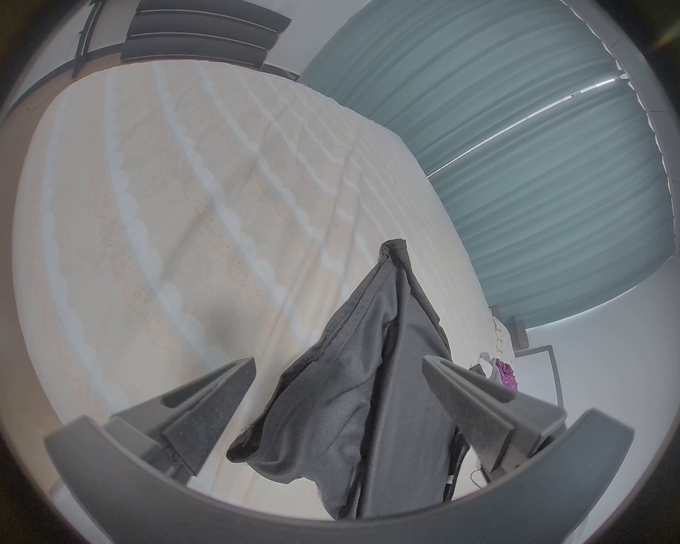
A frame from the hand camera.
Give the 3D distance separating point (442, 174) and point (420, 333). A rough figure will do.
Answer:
About 138 centimetres, straight-line.
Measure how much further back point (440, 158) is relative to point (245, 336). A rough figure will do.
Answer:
It's 100 centimetres deeper.
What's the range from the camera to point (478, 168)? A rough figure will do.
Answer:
I'd say 101 centimetres.
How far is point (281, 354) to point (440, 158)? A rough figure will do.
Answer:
Close to 157 centimetres.
